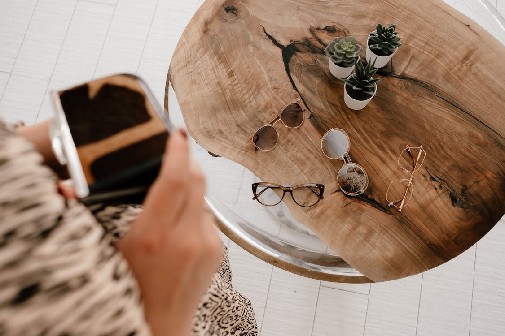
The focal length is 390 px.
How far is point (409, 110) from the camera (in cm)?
77.0
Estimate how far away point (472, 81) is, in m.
0.778
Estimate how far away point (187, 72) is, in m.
0.798
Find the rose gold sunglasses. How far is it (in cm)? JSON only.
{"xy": [405, 185], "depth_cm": 74.1}
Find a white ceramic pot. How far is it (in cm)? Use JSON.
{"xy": [378, 58], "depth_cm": 75.3}
